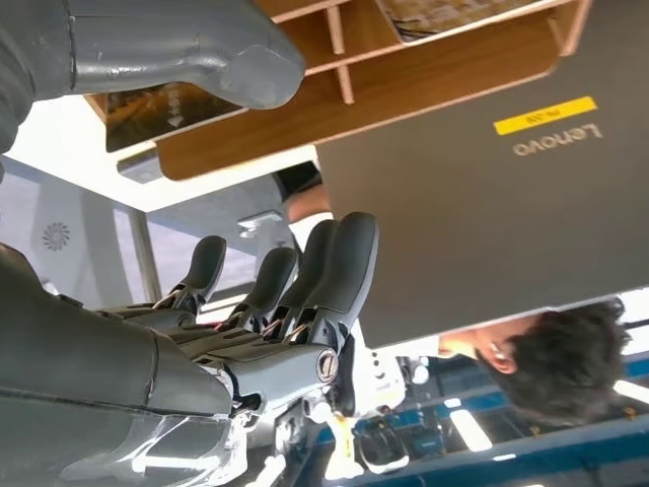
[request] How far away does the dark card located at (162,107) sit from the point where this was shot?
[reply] In this image, the depth of the dark card located at (162,107) is roughly 15.2 centimetres.
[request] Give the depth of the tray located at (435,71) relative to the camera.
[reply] The estimated depth of the tray located at (435,71) from the camera is 20.4 centimetres.
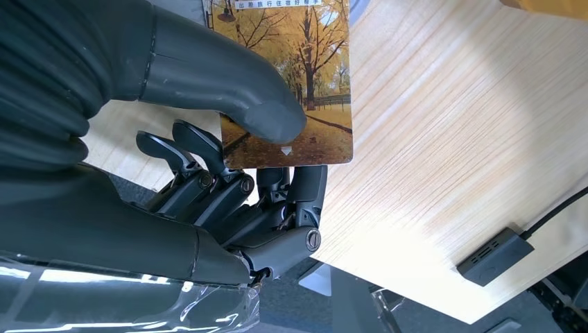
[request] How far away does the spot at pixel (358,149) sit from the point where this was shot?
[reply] In this image, the depth of the spot at pixel (358,149) is roughly 28.5 centimetres.
